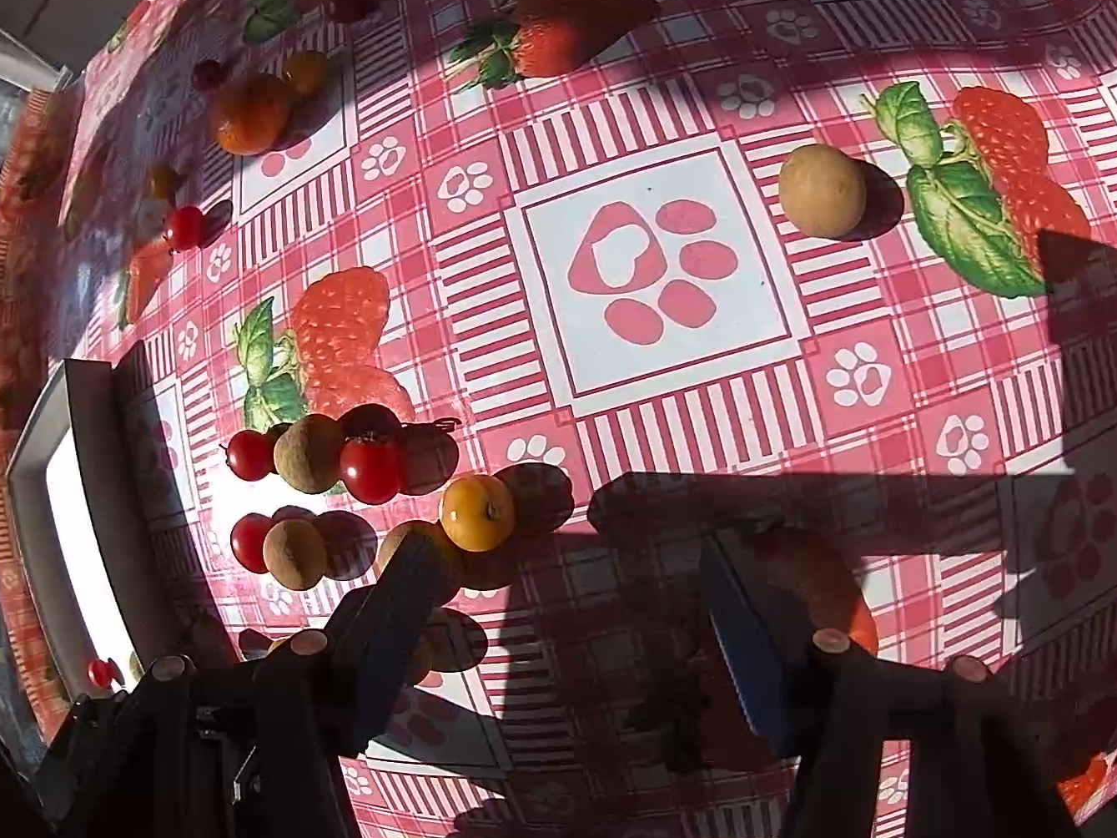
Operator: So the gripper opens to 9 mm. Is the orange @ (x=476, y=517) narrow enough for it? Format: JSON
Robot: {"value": false}
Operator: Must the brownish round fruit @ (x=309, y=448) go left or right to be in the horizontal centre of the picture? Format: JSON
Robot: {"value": "right"}
